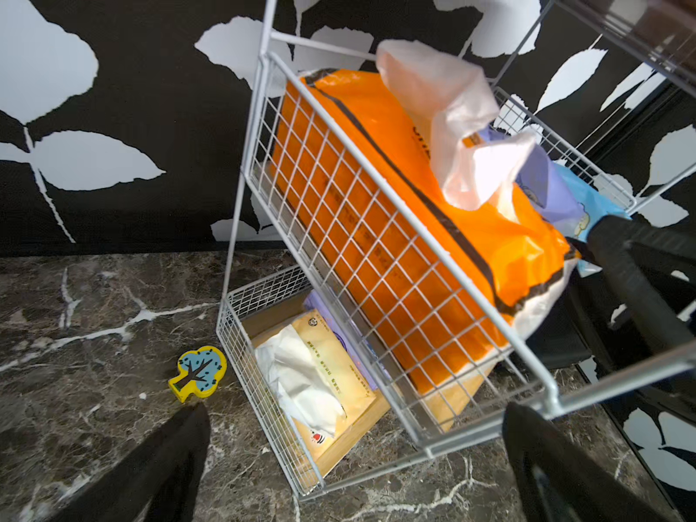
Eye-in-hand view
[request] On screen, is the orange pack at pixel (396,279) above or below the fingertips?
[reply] above
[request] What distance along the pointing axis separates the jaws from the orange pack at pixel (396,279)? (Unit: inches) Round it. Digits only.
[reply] 3
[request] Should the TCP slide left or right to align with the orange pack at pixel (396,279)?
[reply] right
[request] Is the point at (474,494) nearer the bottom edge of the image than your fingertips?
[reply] yes
